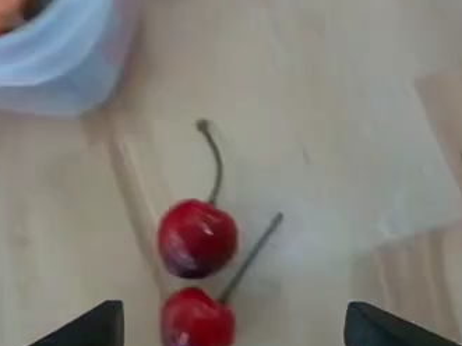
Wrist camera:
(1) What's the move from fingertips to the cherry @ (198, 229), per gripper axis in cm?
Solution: 0.9 centimetres to the left; 1.2 centimetres up; 3.3 centimetres forward
